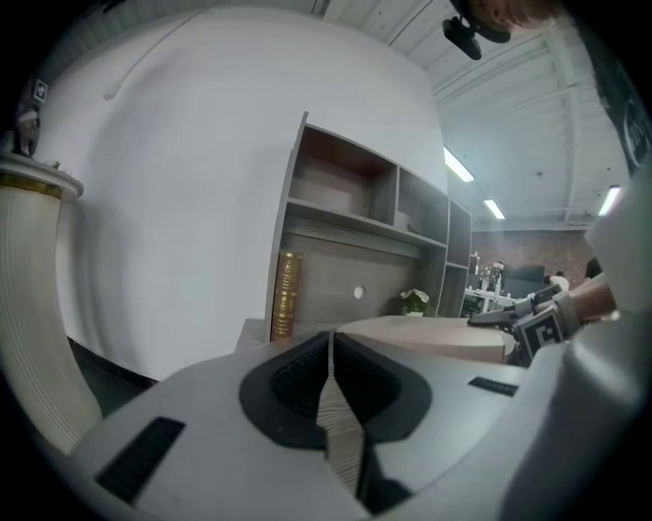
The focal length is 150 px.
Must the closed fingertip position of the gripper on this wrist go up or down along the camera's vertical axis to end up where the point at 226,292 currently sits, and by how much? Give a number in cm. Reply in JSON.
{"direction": "down", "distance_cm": 4.3}

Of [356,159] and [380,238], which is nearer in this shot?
[356,159]

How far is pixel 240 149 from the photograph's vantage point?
0.38 m

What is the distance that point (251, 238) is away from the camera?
42.0cm

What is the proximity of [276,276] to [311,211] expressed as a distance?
0.18 meters

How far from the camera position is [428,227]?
61.7 centimetres

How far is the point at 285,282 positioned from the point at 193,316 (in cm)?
35.6

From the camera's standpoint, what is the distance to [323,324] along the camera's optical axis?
0.50 meters

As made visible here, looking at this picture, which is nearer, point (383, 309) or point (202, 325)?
point (202, 325)

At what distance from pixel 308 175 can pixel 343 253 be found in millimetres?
285

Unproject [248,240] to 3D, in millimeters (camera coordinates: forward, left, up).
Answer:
(418, 233, 57)

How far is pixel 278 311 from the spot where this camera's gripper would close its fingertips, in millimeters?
231

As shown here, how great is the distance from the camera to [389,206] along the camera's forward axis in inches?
17.51

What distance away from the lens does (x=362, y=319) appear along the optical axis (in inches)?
22.35

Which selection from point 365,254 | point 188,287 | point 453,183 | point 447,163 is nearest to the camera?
point 188,287

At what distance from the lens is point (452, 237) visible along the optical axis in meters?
0.70

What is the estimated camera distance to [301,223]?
1.477ft

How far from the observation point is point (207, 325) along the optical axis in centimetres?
38.4

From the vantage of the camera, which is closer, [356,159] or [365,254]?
[356,159]

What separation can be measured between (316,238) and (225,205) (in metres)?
0.29

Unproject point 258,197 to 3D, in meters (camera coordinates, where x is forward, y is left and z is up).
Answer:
(0.418, 0.207, 0.186)

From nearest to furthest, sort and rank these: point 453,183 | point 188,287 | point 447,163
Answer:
point 188,287
point 447,163
point 453,183

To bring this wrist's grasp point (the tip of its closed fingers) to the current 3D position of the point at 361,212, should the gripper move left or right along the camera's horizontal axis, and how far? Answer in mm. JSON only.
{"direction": "right", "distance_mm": 112}

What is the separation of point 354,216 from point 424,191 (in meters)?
0.40

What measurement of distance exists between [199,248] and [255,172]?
282mm

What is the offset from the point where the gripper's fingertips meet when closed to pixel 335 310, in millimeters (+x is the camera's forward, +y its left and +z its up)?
(415, -20, -126)

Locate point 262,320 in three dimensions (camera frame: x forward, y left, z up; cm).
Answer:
(43.5, 20.1, -18.5)
